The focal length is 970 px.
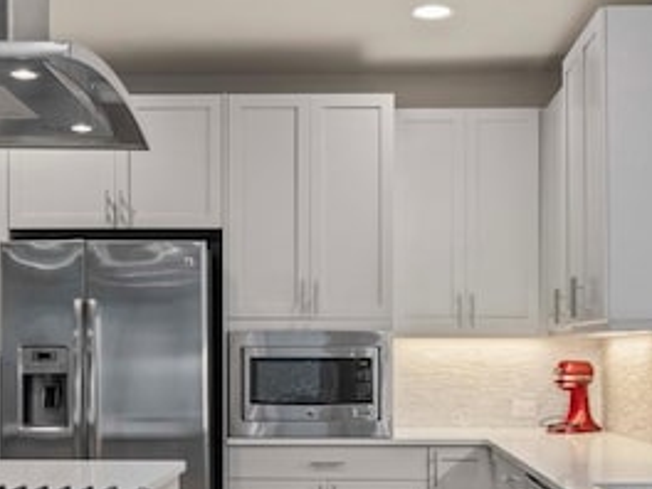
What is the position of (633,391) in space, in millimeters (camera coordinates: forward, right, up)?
(4218, 1357, -650)

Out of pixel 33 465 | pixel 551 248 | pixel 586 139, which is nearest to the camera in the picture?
pixel 33 465

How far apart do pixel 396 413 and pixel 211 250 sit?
1.31 meters

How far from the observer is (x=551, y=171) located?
14.6 ft

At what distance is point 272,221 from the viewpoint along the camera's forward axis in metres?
4.50

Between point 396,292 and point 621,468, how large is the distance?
183cm

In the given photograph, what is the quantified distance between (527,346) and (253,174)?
1.65 meters

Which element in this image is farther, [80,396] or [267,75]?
[267,75]

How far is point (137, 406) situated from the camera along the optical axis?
408 centimetres

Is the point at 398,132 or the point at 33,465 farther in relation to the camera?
the point at 398,132

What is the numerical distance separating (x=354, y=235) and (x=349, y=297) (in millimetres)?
286

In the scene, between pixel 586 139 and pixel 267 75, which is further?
pixel 267 75

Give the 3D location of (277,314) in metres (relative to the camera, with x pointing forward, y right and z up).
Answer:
(4.45, -0.22, -0.33)

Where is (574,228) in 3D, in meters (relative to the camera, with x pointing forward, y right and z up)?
(3.84, 0.98, 0.06)

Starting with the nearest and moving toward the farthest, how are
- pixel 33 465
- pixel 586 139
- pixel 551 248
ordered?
1. pixel 33 465
2. pixel 586 139
3. pixel 551 248

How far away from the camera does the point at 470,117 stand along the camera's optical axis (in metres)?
4.78

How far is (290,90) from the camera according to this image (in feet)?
16.5

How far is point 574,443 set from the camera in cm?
404

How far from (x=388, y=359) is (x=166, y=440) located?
1.08m

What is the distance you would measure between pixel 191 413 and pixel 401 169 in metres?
1.59

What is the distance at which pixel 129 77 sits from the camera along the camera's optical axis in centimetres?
497

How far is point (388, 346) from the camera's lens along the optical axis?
444cm

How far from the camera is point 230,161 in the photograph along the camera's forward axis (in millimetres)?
4529
